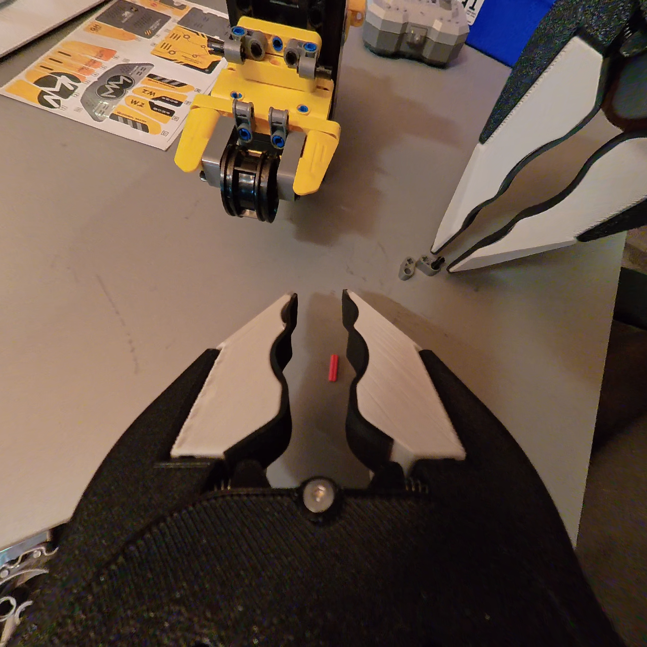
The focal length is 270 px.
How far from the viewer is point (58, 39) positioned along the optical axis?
22.6cm

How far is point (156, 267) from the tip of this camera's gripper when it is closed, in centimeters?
10.8

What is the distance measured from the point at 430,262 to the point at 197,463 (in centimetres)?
19.0

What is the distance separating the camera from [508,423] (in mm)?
167

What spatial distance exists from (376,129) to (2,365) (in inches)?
12.12

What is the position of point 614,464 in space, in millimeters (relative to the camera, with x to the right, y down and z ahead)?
(176, 85, 164)

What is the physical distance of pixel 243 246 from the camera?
18.4 centimetres

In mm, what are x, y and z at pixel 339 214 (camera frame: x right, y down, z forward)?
(12, -82, 206)

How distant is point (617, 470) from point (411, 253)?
0.182 m

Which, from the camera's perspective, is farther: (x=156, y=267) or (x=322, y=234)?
(x=322, y=234)

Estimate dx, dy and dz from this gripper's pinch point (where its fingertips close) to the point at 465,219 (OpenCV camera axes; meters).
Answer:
(0.080, -0.044, 0.001)

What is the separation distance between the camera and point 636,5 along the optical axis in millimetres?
89

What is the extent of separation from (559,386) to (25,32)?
0.484 m

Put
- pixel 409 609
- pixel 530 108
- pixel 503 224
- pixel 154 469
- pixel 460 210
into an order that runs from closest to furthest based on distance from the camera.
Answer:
pixel 409 609
pixel 154 469
pixel 530 108
pixel 460 210
pixel 503 224

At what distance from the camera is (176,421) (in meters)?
0.070

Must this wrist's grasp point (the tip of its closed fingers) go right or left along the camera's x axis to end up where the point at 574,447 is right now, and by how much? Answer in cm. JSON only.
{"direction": "right", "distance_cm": 15.5}

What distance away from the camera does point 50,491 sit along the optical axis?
0.125m

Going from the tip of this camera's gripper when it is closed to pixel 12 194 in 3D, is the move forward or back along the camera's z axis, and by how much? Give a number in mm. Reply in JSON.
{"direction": "forward", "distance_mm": 20}

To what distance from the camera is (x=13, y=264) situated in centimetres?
15.8

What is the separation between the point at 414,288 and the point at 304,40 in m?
0.144

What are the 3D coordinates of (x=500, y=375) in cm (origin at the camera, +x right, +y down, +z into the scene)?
(11.6, 3.4, 17.8)

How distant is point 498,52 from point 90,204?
439mm

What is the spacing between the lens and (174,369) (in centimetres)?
15.1

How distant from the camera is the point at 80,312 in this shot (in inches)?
6.07

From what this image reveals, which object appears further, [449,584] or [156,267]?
[156,267]

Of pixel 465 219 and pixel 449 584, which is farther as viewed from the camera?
pixel 465 219

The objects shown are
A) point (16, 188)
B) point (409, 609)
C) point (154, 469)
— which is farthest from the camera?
point (16, 188)
